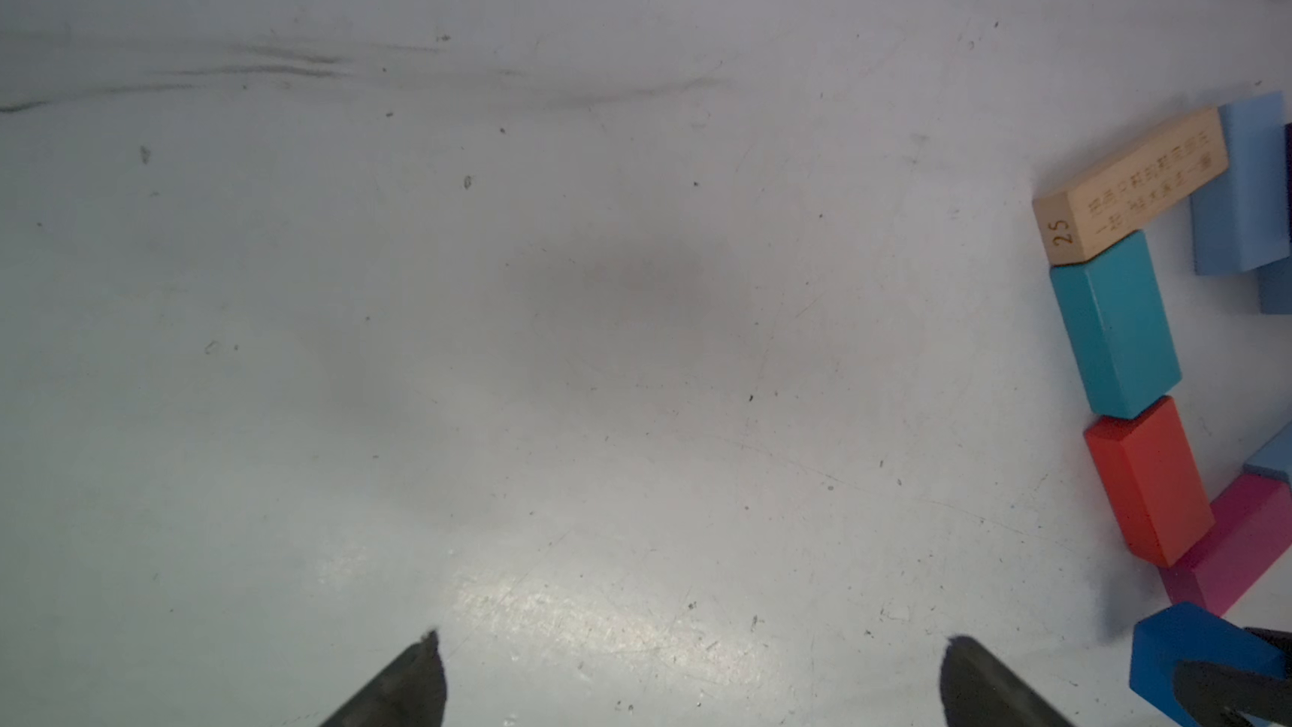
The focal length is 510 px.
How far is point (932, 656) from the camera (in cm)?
19.6
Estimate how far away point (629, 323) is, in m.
0.152
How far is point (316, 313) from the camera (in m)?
0.132
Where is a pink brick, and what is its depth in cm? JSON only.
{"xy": [1253, 533], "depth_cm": 20.9}
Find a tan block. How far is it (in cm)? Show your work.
Position in the image: (1118, 195)
Edges: (1042, 240), (1222, 136)
Size in the image = sqrt((1222 - 1042)**2 + (240 - 136)**2) = 208 px
Physical size ~ 7.6 cm
Distance from the camera = focal length * physical size / size in the image = 510 * 7.6 / 208 = 18.6 cm
